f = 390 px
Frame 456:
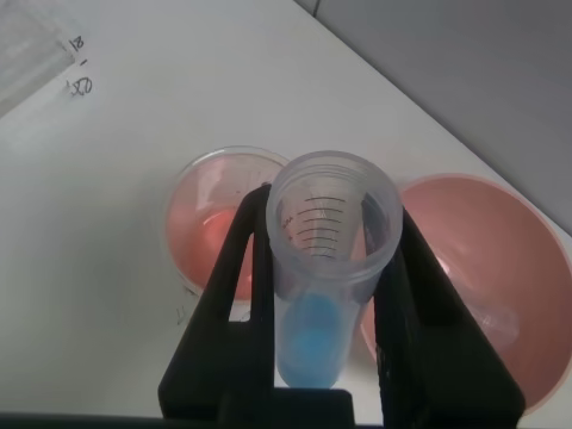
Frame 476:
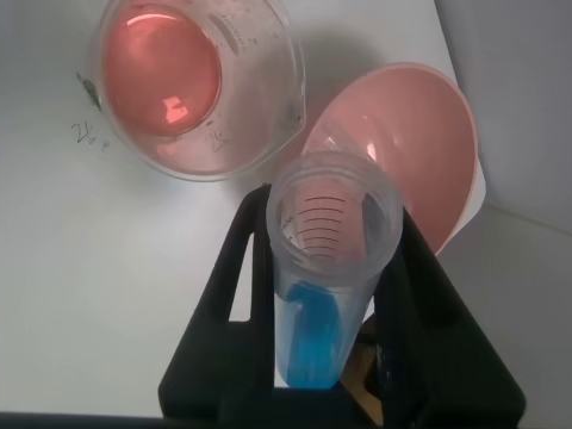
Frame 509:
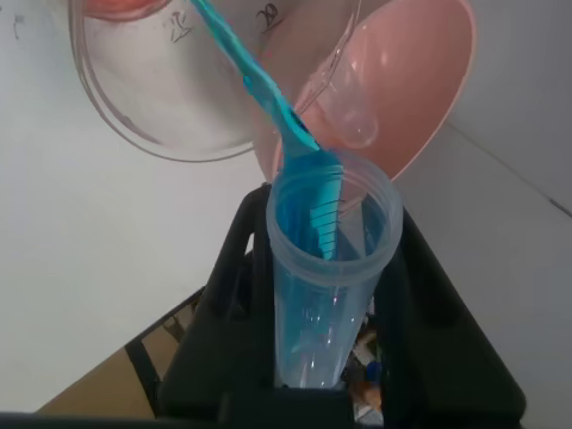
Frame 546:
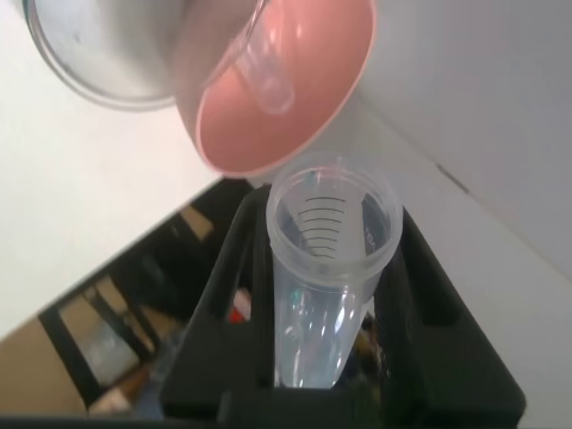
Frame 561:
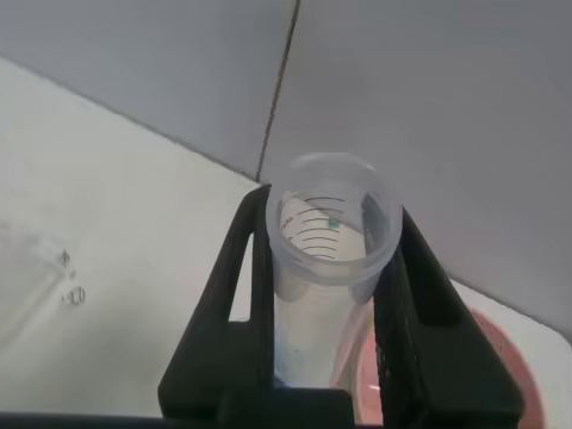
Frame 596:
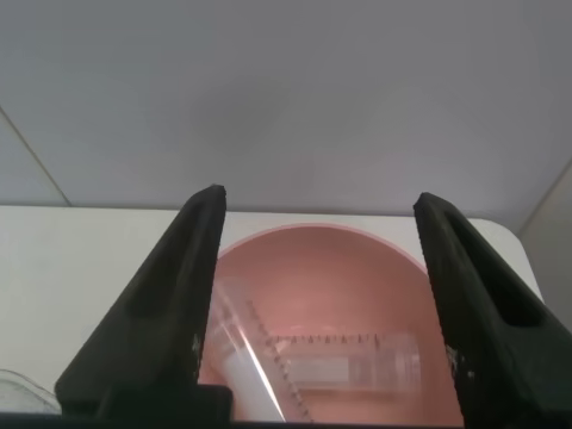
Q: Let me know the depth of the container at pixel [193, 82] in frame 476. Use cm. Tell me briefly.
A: Approximately 24 cm.
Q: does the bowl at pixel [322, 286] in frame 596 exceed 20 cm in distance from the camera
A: Yep
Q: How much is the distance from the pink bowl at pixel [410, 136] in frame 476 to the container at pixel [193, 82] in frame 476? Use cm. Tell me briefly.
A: Close to 16 cm.
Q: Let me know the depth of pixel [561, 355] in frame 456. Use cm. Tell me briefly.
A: Close to 23 cm.
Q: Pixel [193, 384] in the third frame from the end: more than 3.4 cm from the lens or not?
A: Yep
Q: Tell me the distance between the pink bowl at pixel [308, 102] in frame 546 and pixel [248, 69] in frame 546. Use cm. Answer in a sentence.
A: The distance is about 5 cm.
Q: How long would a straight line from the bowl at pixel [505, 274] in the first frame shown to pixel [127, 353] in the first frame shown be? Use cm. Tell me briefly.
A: Looks like 27 cm.
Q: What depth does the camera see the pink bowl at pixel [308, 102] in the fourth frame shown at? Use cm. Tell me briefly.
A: Depth: 32 cm.
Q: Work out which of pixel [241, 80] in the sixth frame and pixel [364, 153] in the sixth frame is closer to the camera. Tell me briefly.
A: Pixel [241, 80] in the sixth frame, it seems.
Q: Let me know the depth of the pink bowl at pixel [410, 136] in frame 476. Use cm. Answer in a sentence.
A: It's roughly 29 cm from the lens.
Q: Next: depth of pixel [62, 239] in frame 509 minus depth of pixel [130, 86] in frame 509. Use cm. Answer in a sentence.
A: The gap is 4 cm.
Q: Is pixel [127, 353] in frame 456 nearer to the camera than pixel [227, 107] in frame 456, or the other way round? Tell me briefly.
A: Pixel [127, 353] in frame 456, by the look of it.
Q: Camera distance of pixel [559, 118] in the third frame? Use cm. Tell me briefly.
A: Looks like 29 cm.
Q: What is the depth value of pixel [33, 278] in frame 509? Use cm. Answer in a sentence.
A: Pixel [33, 278] in frame 509 sits about 25 cm away.
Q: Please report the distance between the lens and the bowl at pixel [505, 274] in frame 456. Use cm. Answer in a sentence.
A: I'd say 28 cm.
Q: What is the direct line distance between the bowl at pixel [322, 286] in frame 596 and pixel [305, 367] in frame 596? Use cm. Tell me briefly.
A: ~5 cm
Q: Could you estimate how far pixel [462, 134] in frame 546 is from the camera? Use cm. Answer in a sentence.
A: The depth is 36 cm.
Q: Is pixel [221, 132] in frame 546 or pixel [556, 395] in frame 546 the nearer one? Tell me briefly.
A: Pixel [221, 132] in frame 546, it seems.
